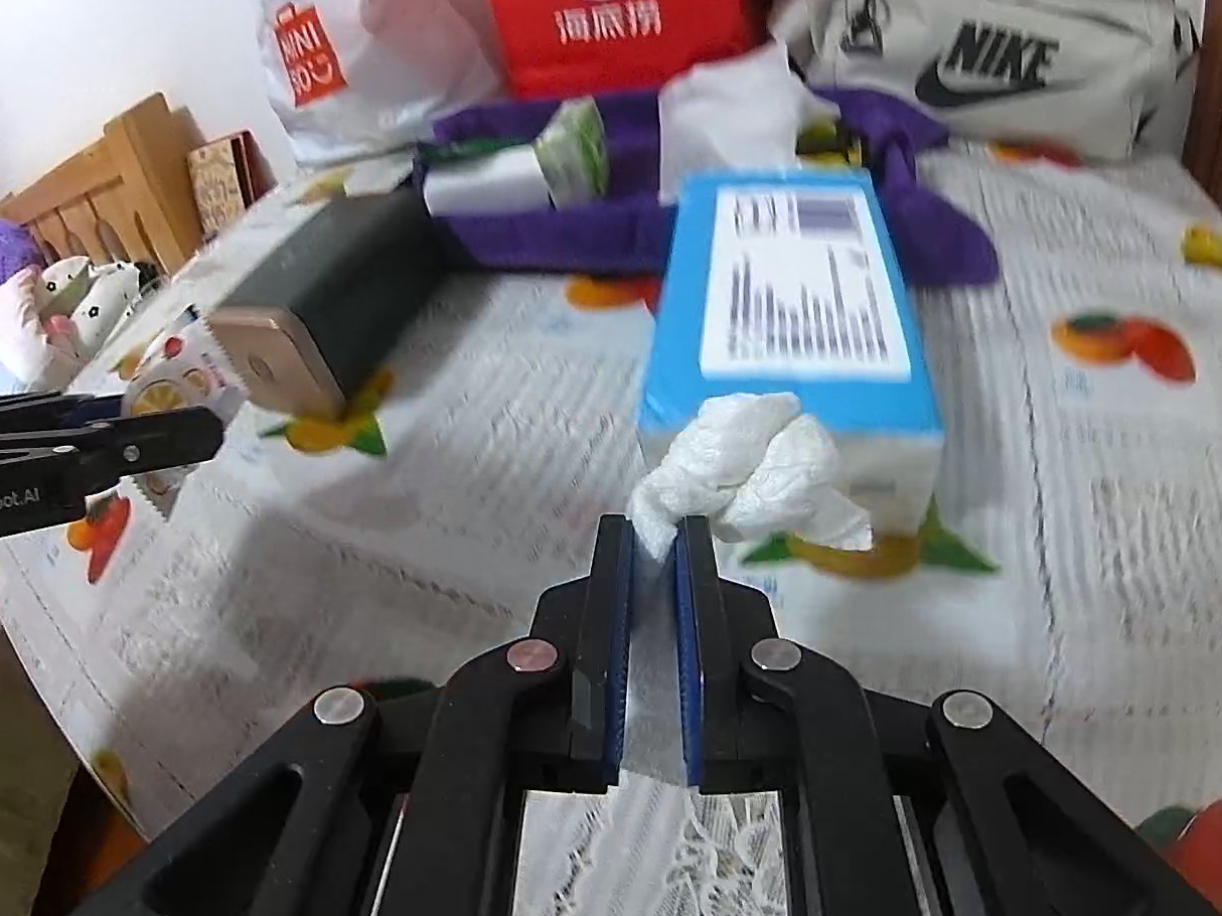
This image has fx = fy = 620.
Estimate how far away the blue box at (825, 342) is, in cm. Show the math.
Actual size ≈ 8.9 cm
Endpoints: (659, 311), (925, 362)
Size in pixels = √((925 - 659)² + (362 - 311)²) = 271 px
Depth = focal length · actual size / size in pixels = 620 · 8.9 / 271 = 20.4 cm
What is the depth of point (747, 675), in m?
0.07
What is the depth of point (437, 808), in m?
0.05
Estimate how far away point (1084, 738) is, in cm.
12.8
